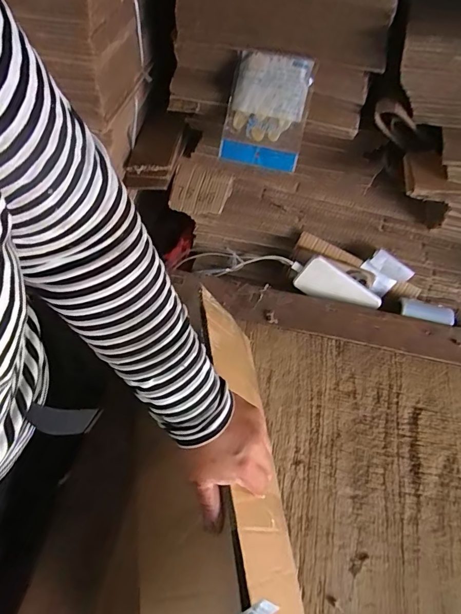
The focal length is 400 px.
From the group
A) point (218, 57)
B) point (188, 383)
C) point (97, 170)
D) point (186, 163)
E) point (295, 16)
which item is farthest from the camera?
point (186, 163)

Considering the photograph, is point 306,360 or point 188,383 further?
point 306,360

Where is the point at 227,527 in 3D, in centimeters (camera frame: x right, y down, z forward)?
(-0.3, 21.2, 38.9)

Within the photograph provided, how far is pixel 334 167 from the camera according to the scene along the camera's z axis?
29.26 inches

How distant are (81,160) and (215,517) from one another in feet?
1.115

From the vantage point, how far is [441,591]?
0.512 meters

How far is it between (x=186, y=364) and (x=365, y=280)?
0.520 m

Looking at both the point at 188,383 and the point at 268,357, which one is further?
the point at 268,357

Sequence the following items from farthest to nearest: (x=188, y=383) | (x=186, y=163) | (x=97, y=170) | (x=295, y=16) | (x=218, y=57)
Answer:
(x=186, y=163) → (x=218, y=57) → (x=295, y=16) → (x=188, y=383) → (x=97, y=170)

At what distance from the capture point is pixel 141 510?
1.823 ft

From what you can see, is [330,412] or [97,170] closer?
[97,170]

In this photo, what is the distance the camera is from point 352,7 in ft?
1.883

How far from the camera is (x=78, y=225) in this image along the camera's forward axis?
27.6 cm

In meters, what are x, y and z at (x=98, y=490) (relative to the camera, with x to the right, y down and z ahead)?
(-0.187, 0.261, 0.573)

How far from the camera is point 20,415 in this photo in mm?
309

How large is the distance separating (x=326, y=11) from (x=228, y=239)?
40.6cm

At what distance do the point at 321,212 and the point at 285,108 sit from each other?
0.213 m

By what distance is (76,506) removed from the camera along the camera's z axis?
0.561 m

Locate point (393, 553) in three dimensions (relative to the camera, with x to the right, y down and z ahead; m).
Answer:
(0.216, 0.327, 0.534)

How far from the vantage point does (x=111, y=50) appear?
624 millimetres

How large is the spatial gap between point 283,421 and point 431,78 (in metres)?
0.550

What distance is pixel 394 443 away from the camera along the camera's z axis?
2.031 ft

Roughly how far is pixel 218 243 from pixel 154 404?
50.3 cm
